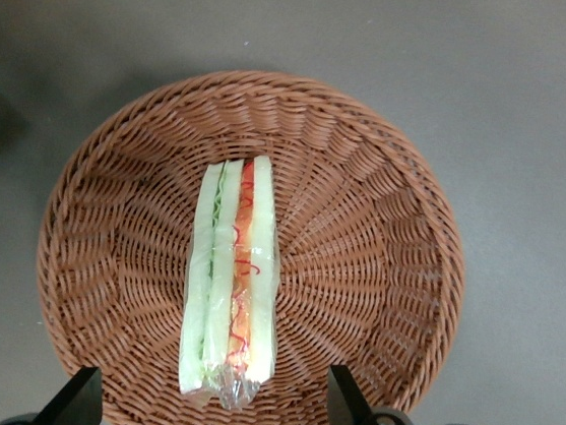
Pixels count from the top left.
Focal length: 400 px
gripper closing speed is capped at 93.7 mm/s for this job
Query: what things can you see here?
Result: a wrapped sandwich, a round basket, gripper fingers
Query: Compute the norm of the vector from the sandwich @ (232, 278) to the surface at (138, 178). Round it.
Result: About 5 in.
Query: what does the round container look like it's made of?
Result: it looks like woven wicker or a plastic version of it.
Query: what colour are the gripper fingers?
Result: black
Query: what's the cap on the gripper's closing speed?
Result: 93.7 mm/s
